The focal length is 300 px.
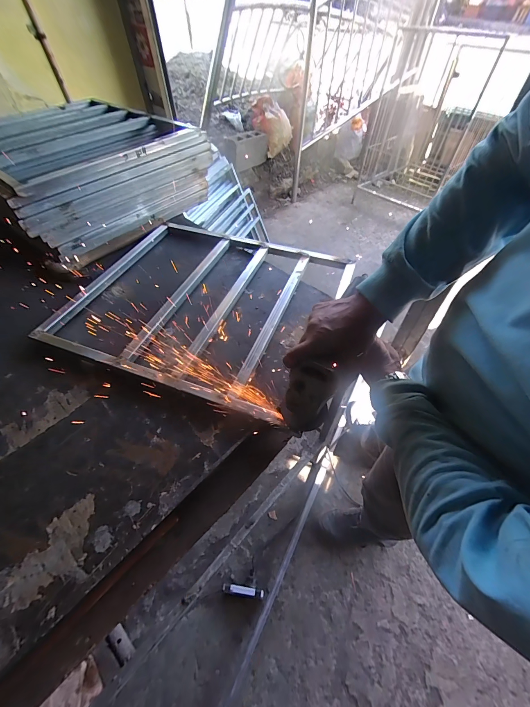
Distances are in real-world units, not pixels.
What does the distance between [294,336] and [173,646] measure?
3.259ft

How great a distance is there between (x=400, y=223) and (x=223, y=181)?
4.783ft

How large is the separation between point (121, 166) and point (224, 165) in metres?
1.30

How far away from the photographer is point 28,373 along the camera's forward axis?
54.6 cm

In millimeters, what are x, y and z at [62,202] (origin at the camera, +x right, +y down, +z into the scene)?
(-455, -339, 663)

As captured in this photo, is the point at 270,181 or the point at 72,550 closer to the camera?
the point at 72,550

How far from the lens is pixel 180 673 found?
847 millimetres

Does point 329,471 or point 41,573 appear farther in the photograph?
point 329,471

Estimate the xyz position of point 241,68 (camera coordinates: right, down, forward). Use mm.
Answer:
(-170, -2057, 2136)

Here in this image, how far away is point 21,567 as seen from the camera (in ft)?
1.19

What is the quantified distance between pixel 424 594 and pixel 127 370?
3.775 ft

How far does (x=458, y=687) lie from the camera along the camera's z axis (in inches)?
32.43

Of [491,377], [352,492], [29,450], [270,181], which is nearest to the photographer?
[491,377]

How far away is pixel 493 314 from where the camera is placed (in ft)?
0.88

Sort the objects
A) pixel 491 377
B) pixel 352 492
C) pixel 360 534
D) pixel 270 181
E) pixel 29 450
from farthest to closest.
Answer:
1. pixel 270 181
2. pixel 352 492
3. pixel 360 534
4. pixel 29 450
5. pixel 491 377

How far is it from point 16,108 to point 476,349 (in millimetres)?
1801

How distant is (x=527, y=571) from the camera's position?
7.14 inches

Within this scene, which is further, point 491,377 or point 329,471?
point 329,471

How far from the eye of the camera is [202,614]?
35.87 inches

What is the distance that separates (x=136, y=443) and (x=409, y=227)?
0.50 meters

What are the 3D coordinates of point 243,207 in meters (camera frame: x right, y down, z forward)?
(-0.136, -0.943, 1.910)

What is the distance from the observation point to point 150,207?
2.772ft

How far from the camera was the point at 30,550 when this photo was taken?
0.37 meters
